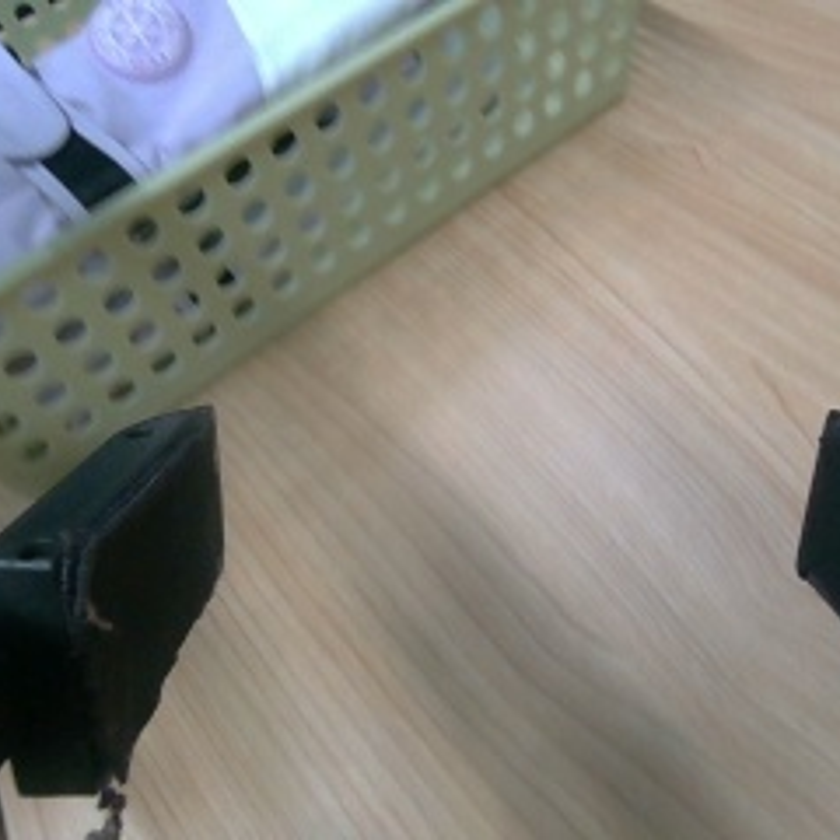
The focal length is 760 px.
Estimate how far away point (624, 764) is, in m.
0.183
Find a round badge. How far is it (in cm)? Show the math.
Pixel: (134, 43)
Edge pixels: (92, 40), (190, 40)
Apparent span = 190 - 92 = 98 px
Real span ~ 3.0 cm
Distance from the camera = focal length * real span / apparent span = 760 * 3.0 / 98 = 23.3 cm
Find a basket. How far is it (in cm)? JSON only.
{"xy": [208, 257], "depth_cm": 21.4}
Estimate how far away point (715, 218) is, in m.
0.267
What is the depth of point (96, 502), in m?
0.071
